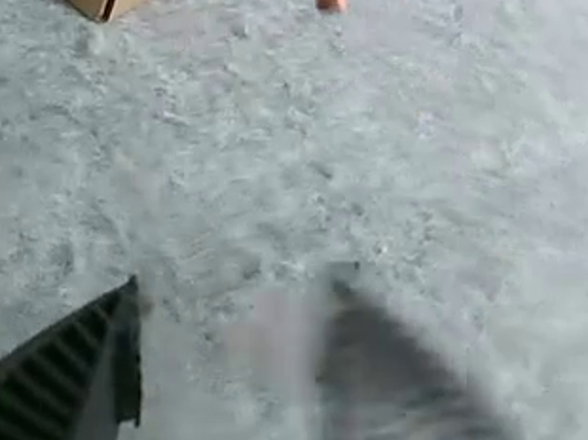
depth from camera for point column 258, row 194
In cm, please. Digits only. 29.5
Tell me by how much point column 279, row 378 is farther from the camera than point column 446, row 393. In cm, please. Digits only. 13.9
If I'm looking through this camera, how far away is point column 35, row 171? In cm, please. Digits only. 25.9
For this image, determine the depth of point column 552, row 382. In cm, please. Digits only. 29.7
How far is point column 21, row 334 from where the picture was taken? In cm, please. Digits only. 22.1
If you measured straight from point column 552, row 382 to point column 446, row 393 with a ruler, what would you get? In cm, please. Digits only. 20.2
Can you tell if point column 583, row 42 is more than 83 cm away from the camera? No
